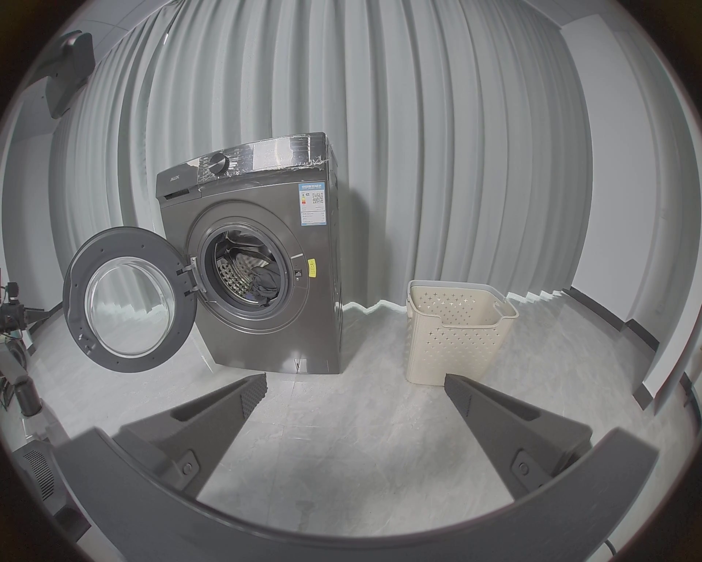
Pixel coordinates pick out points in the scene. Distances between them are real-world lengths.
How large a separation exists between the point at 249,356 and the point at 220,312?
0.225 metres

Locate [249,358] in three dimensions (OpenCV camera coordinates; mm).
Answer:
(-427, 325, 710)

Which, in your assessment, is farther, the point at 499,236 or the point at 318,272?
the point at 499,236

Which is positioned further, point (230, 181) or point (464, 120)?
point (464, 120)

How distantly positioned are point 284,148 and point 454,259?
1.151 metres

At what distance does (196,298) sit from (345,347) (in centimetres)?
68.7

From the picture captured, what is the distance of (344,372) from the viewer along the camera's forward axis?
77.1 centimetres

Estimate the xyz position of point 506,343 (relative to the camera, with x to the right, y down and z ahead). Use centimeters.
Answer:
(85.0, 34.6, 83.6)

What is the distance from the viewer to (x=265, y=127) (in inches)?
31.79

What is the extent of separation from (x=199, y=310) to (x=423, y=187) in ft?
4.120

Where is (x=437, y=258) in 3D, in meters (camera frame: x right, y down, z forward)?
(0.542, -0.140, 1.130)

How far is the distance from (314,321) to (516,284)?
1.580m

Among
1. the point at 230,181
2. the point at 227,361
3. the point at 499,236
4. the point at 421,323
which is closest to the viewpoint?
the point at 230,181

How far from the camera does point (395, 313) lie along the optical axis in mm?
1177

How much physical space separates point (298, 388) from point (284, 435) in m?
0.202

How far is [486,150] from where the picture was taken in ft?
2.838

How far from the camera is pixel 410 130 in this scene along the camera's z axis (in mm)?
824

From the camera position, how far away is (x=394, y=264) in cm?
117.3

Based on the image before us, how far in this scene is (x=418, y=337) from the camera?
59.6 cm

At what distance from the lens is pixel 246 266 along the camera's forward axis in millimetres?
802

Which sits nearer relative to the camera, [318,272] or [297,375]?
[318,272]

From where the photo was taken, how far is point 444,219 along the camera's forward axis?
1033mm

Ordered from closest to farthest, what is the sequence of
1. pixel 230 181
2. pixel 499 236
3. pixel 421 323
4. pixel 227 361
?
pixel 230 181, pixel 421 323, pixel 227 361, pixel 499 236
